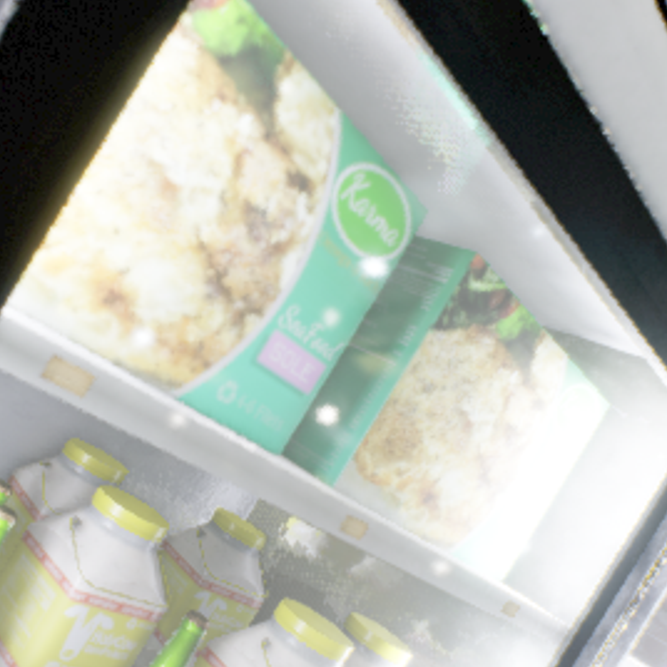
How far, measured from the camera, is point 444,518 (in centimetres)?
98

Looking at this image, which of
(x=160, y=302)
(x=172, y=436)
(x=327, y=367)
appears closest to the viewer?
(x=172, y=436)

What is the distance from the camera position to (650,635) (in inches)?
63.6

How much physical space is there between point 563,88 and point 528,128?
44 mm

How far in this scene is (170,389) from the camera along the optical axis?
0.68 m

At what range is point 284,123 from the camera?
680mm

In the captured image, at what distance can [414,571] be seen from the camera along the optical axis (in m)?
0.80

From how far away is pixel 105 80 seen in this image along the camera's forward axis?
42 centimetres

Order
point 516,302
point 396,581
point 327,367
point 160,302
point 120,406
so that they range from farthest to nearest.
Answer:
point 396,581 → point 516,302 → point 327,367 → point 160,302 → point 120,406

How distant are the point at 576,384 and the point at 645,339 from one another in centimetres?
21

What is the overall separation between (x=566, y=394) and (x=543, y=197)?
1.44ft

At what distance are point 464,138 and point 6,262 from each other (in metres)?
0.57

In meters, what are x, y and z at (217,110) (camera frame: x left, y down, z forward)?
(0.09, -0.17, 0.63)

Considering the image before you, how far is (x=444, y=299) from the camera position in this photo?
86cm

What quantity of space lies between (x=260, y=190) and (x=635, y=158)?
1.12 feet

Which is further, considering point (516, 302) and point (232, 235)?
point (516, 302)

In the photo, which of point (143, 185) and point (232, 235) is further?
point (232, 235)

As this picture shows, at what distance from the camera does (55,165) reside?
0.42 metres

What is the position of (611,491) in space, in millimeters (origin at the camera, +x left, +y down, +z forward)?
(-374, 224, 1146)

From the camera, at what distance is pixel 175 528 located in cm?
140

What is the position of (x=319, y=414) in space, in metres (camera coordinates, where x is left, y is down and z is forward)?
(0.02, 0.09, 0.89)

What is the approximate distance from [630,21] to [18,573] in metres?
0.81

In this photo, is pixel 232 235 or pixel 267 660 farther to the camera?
pixel 267 660
